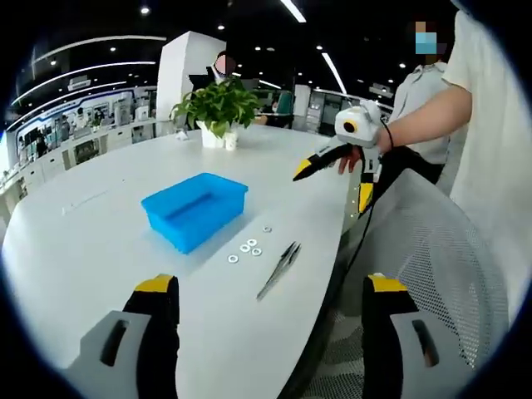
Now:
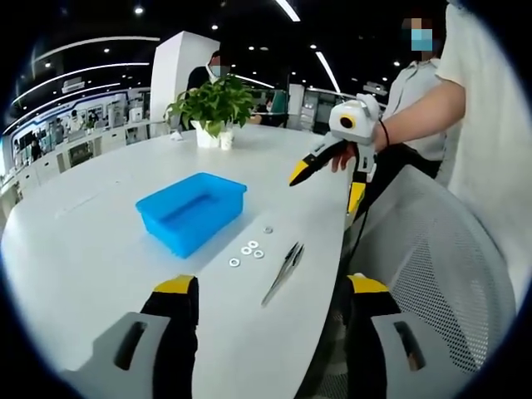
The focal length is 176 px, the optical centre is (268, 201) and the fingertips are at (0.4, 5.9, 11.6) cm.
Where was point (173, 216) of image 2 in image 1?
[176, 214]
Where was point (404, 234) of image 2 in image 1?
[404, 236]
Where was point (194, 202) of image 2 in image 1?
[197, 201]
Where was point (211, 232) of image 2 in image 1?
[213, 229]
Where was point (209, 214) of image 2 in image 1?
[212, 213]
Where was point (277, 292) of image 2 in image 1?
[272, 288]
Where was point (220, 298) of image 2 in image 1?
[217, 293]
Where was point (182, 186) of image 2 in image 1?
[186, 186]
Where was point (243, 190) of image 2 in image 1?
[245, 190]
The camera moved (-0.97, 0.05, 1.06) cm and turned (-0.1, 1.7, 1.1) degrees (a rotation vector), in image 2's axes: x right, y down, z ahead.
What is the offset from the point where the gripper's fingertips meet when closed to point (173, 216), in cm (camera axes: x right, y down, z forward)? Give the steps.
Match in image 1: (176, 214)
Lens distortion: too large to triangulate
Depth by eye ~ 28.4 cm
Right of the camera ~ -17.3 cm
Down from the camera ~ 2.8 cm
Offset = (right, down, depth) - fingertips = (-17.3, 2.8, 28.4) - (0.4, 5.9, 11.6) = (-17.7, -3.1, 16.8) cm
Between the fingers? no
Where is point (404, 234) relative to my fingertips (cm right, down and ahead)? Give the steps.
Match in image 1: (404, 236)
Lens distortion: too large to triangulate
Depth by eye ~ 22.6 cm
Right of the camera ~ 22.6 cm
Down from the camera ~ 5.6 cm
Offset = (right, down, depth) - fingertips = (22.6, 5.6, 22.6) - (0.4, 5.9, 11.6) = (22.2, -0.3, 11.0) cm
Between the fingers? no
